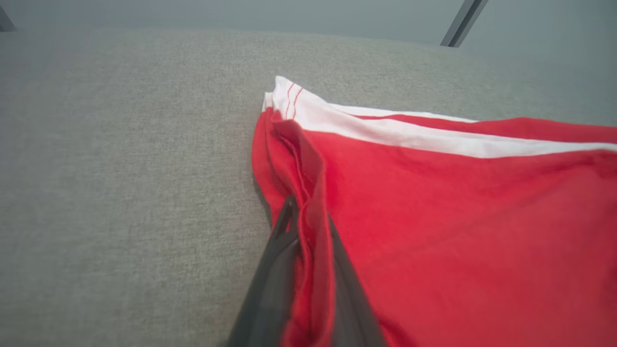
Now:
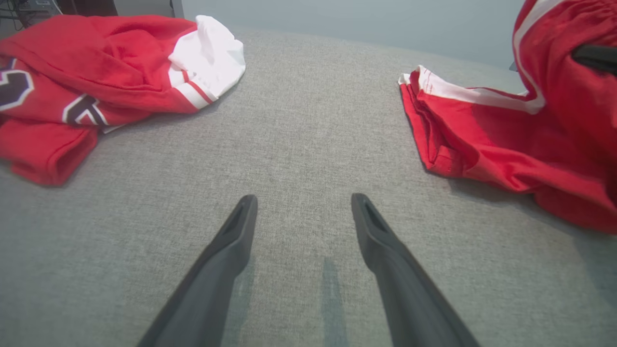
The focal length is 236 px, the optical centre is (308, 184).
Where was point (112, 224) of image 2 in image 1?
out of view
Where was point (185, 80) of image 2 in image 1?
out of view
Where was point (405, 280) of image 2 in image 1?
on the gripper
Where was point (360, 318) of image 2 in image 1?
out of view
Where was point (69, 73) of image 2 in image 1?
out of view
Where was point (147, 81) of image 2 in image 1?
out of view
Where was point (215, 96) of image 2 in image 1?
out of view
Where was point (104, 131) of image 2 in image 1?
out of view
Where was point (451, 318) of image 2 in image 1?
on the gripper
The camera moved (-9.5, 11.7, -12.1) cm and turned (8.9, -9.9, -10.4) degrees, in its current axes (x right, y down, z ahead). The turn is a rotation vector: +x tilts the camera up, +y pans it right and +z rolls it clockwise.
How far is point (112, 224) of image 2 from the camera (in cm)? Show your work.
In image 1: out of view, so can't triangulate
Depth ≈ 13.9 cm
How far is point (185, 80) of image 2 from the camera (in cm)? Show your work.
In image 1: out of view, so can't triangulate
Depth ≈ 18.2 cm
